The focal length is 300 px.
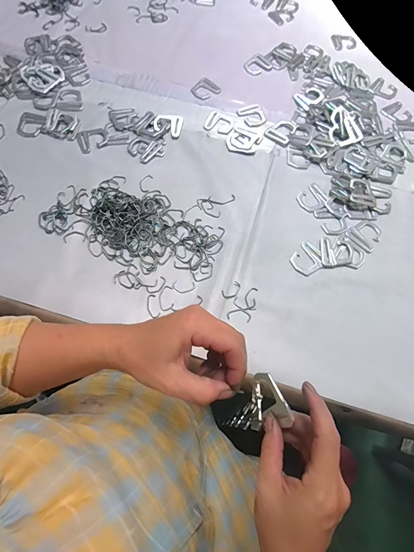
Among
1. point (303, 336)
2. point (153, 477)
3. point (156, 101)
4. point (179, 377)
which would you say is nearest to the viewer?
point (179, 377)

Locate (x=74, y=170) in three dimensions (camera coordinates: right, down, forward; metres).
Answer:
(-0.224, -0.179, 0.506)

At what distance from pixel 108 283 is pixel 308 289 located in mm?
293

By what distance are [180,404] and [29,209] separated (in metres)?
0.38

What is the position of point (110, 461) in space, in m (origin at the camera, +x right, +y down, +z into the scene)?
(-0.084, 0.161, 0.262)

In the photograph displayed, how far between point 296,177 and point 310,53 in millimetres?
322

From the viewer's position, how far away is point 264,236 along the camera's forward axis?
0.47 meters

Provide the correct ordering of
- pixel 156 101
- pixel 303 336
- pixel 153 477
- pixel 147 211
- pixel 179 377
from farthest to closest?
pixel 156 101, pixel 147 211, pixel 303 336, pixel 153 477, pixel 179 377

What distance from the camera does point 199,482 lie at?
0.34 m

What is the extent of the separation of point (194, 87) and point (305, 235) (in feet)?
1.21

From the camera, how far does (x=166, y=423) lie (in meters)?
0.38

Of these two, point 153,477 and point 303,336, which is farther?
point 303,336

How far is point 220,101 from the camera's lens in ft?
1.91

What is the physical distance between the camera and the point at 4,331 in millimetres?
279

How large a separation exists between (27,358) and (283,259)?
1.148ft

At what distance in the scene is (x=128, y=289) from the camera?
0.43 metres

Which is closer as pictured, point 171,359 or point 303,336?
point 171,359

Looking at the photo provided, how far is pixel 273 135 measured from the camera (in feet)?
1.80

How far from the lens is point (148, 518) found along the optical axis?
0.24 meters

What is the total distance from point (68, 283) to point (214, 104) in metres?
0.43

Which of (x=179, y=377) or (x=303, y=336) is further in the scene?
(x=303, y=336)

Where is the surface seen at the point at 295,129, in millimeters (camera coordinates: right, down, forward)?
(163, -269, 547)

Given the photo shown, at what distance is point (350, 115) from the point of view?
0.55 metres
